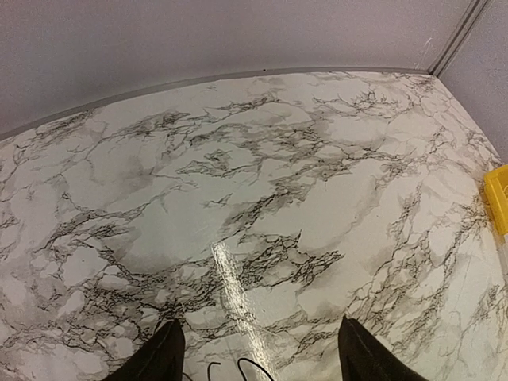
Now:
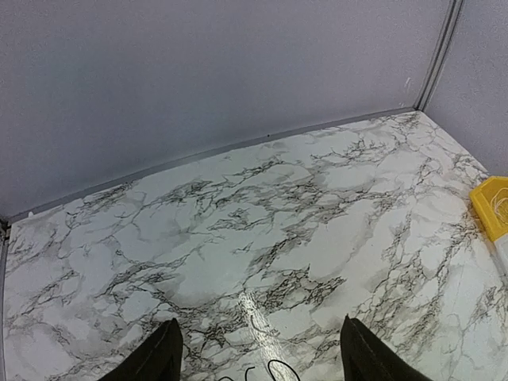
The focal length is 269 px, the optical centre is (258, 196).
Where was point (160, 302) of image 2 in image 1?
[108, 263]
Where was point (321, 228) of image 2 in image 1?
[318, 185]
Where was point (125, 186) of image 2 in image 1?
[85, 114]
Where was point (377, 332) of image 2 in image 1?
[373, 327]
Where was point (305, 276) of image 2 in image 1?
[295, 246]
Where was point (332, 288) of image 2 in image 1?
[326, 265]
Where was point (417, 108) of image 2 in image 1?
[431, 73]
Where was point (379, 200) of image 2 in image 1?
[388, 163]
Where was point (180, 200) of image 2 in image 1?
[147, 133]
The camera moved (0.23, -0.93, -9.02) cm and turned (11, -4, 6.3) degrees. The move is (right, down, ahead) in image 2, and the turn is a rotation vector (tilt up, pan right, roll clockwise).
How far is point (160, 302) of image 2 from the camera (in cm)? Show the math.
Same point in image 1: (108, 263)
Lens distortion: too large to triangulate
Estimated depth ≈ 32.8 cm
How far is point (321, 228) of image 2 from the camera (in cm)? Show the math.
Same point in image 1: (318, 185)
Lens distortion: small
Without the rotation = (318, 185) rotated by (-11, 4, -6.3) degrees = (340, 229)
Disparity in x = 340 − 321 = 19 px
Pixels from centre = 340 − 258 = 82 px
Depth = (focal length × move right − pixels from centre × move ahead) / disparity = (269 × 0.23 − 82 × (-9.02)) / 19 = (61.87 − (-739.64)) / 19 = 801.51 / 19 = 42.2 cm
